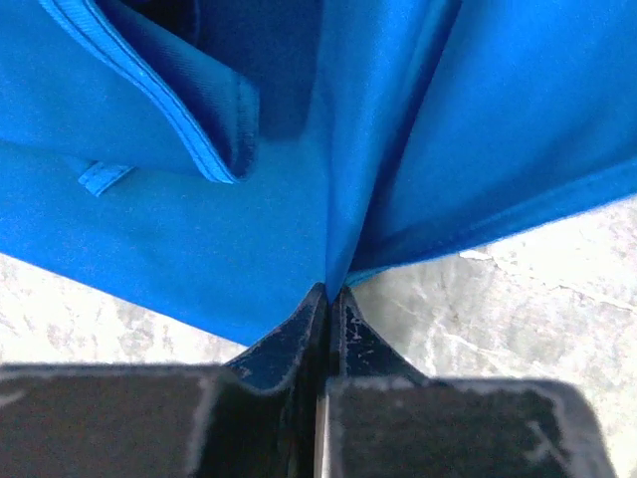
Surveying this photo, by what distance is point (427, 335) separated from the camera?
156 mm

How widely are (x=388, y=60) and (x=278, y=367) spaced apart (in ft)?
0.276

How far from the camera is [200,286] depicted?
0.165 m

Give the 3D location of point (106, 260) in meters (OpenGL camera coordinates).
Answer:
(-0.080, -0.008, -0.169)

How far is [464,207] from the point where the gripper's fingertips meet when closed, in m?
0.052

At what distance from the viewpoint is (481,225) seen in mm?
135

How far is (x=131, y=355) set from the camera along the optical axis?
0.616 feet

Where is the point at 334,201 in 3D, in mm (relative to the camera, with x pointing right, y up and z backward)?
(6, 12, -137)

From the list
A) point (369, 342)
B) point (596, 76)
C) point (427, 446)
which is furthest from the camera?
point (596, 76)

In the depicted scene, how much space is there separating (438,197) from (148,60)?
9.0 cm

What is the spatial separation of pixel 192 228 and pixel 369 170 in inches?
2.74

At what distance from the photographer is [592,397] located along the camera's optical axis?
0.495 ft

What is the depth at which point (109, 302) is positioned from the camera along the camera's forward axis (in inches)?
7.09

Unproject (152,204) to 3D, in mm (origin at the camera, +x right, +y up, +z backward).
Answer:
(-59, 12, -158)

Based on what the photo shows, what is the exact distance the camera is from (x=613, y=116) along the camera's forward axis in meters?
0.118

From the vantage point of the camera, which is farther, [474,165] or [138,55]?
[474,165]

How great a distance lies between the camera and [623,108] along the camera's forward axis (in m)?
0.117

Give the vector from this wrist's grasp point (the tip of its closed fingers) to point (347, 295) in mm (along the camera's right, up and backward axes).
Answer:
(4, 1, 19)

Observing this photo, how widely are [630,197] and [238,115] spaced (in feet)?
0.395

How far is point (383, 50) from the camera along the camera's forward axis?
0.373 ft

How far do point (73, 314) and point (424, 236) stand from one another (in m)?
0.148

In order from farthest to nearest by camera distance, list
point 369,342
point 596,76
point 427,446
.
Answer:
point 596,76
point 369,342
point 427,446

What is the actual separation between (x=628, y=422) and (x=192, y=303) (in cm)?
17.1

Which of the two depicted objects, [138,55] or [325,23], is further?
[325,23]

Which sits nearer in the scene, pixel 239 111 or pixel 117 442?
pixel 117 442

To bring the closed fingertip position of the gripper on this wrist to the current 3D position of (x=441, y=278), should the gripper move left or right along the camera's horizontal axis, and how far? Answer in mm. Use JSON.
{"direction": "right", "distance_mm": 37}

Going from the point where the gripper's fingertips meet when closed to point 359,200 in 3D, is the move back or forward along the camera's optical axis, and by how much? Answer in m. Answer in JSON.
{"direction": "back", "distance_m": 0.019}
